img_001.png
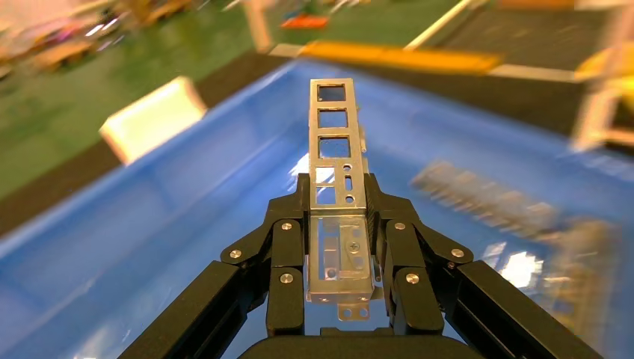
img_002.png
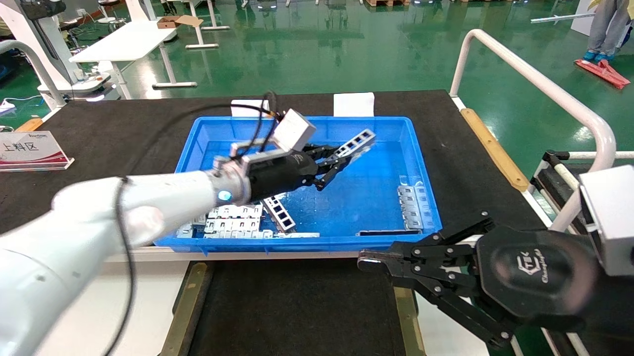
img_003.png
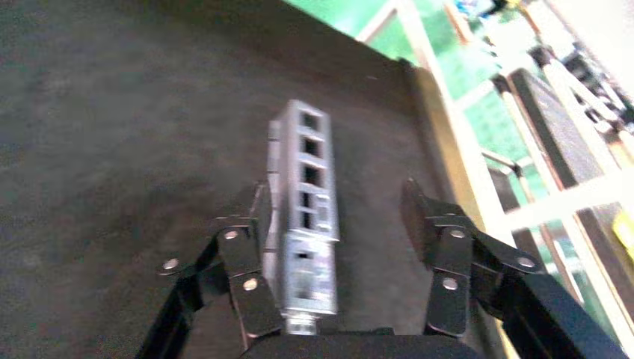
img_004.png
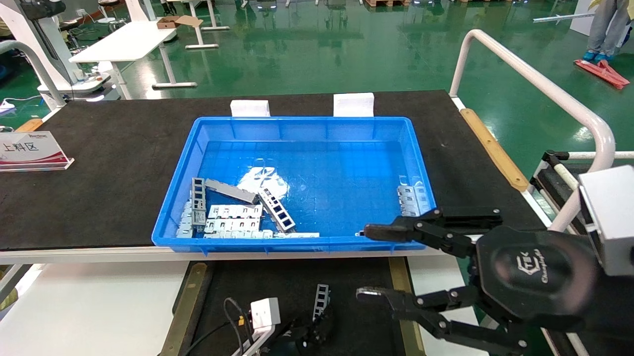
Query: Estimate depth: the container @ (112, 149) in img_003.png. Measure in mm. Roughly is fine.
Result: around 150mm
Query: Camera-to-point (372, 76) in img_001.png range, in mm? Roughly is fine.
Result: around 535mm
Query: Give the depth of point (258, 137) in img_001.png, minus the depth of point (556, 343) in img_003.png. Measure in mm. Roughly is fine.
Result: 278mm
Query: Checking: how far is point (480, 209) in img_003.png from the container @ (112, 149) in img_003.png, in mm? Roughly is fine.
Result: around 316mm
